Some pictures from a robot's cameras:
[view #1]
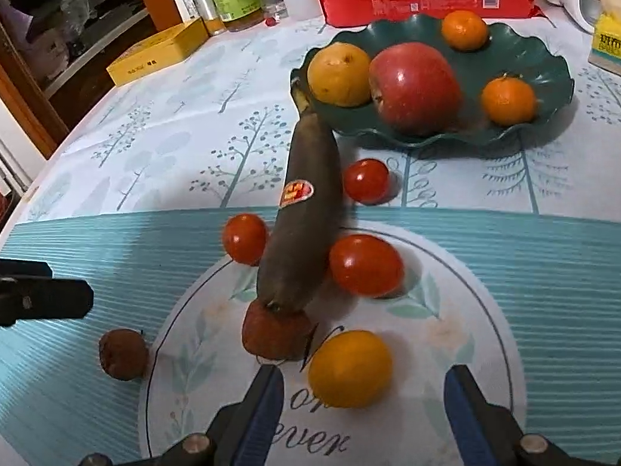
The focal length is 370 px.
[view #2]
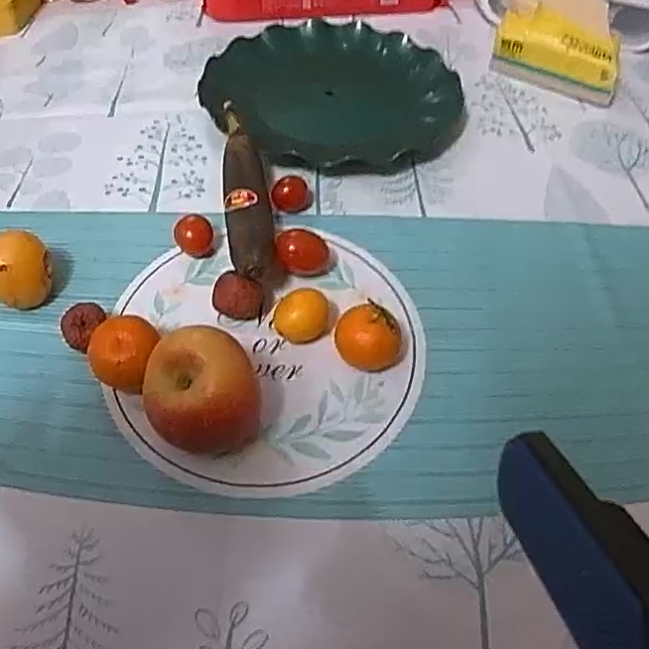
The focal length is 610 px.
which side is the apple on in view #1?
right
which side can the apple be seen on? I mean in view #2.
left
